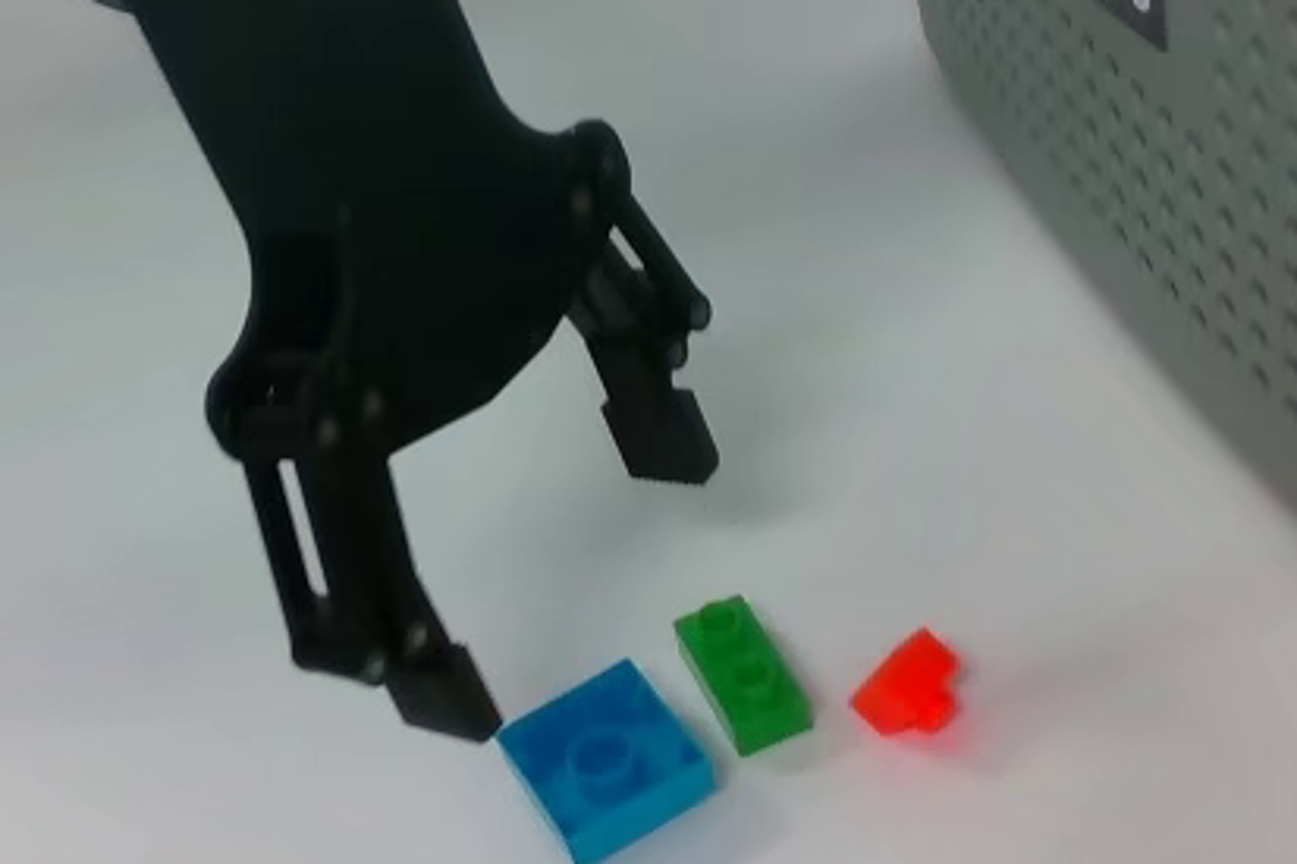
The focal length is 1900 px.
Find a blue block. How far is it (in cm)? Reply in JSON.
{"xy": [620, 761], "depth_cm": 36.7}
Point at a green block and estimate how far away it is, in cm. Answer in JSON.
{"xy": [745, 667], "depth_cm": 37.4}
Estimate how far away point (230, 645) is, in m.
0.44
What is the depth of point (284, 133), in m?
0.31
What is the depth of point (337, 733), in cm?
40.7
